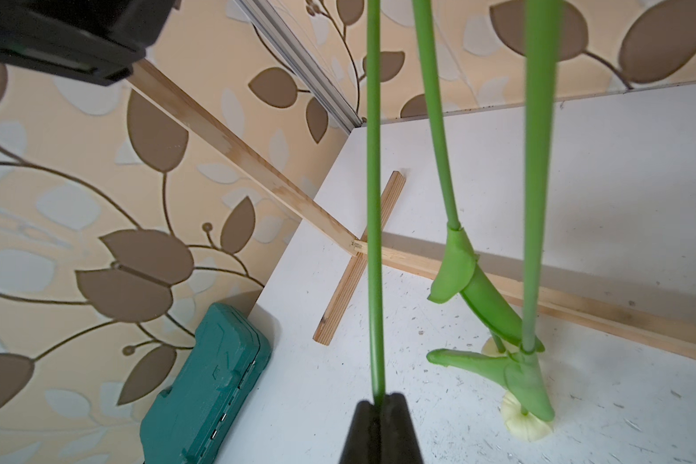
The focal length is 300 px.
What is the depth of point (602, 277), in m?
0.27
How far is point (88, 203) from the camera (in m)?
0.44
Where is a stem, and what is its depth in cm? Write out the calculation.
Position in the image: (588, 53)
Opposite edges: (587, 50), (633, 88)
Size in pixels = sqrt((633 - 587)**2 + (88 - 50)**2) = 60 px
Actual size ~ 6.5 cm
Distance from the camera = focal length * actual size / size in pixels = 300 * 6.5 / 60 = 32.5 cm
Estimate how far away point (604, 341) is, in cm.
24.5
